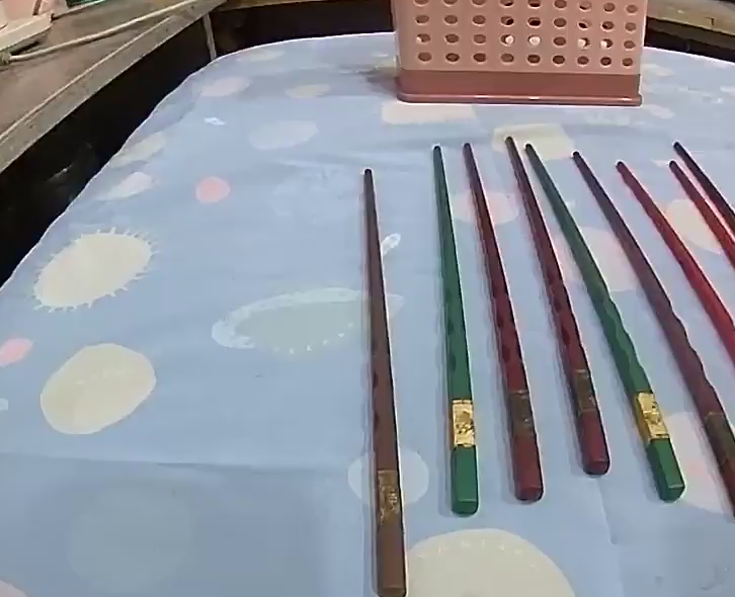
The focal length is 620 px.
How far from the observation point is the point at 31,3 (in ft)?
2.06

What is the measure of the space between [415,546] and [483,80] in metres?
0.35

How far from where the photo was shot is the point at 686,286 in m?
0.25

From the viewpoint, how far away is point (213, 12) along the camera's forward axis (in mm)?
726

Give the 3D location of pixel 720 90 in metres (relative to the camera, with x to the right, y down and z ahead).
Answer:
(0.316, -0.205, 0.480)

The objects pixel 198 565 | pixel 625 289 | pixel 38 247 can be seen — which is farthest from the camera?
pixel 38 247

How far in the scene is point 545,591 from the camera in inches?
5.92

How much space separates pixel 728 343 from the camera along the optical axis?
8.70 inches

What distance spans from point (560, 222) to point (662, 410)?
0.395 ft

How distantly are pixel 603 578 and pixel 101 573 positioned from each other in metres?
0.15

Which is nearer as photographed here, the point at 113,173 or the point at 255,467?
the point at 255,467

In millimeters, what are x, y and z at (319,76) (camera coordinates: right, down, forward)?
(-36, -187, 497)

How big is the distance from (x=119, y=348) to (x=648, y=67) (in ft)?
1.71

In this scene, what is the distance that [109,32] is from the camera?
480 millimetres

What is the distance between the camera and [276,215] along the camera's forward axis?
0.31 metres

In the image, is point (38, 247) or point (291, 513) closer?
point (291, 513)

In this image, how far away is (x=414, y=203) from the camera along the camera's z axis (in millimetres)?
313

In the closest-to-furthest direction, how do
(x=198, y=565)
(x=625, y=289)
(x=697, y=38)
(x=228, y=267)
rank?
(x=198, y=565), (x=625, y=289), (x=228, y=267), (x=697, y=38)

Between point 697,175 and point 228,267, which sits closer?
point 228,267

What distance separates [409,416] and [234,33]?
71.6cm

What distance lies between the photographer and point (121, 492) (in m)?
0.18

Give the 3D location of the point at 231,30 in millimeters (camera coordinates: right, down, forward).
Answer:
(-169, -363, 763)

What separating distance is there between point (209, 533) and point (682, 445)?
0.16 meters
